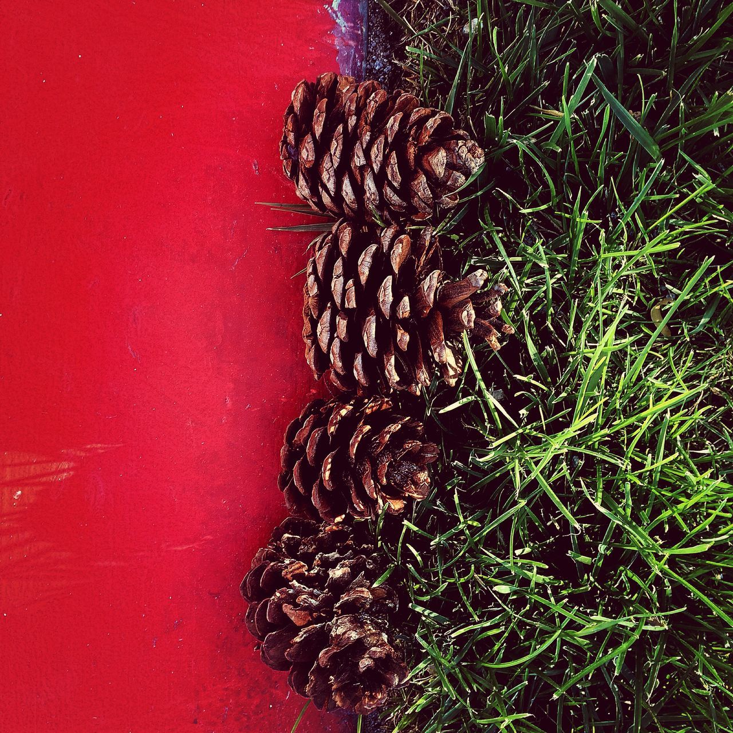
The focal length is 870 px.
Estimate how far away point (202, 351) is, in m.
0.328
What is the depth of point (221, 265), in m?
0.331
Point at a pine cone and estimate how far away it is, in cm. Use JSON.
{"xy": [389, 310], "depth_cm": 29.5}
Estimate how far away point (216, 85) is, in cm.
33.0
